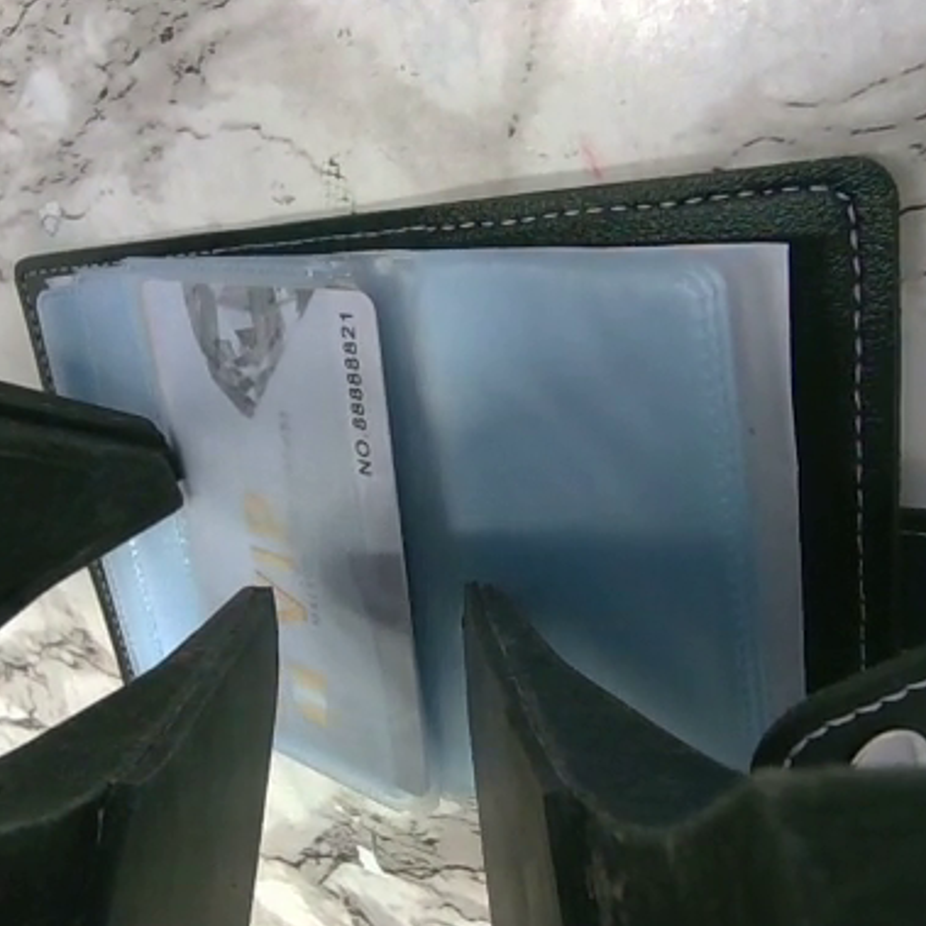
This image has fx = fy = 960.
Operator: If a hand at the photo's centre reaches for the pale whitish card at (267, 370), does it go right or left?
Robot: left
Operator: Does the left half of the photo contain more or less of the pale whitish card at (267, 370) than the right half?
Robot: more
